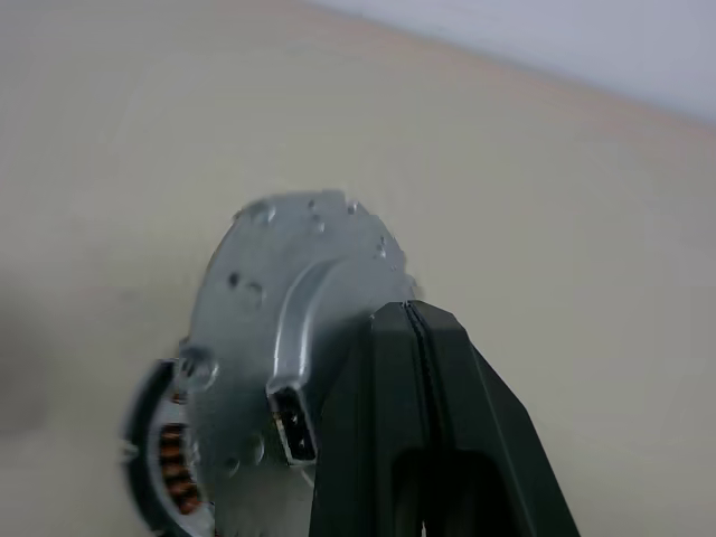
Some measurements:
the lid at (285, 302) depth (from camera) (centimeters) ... 9.0
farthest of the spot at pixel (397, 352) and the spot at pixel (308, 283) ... spot at pixel (308, 283)
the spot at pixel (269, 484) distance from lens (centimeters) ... 8.1
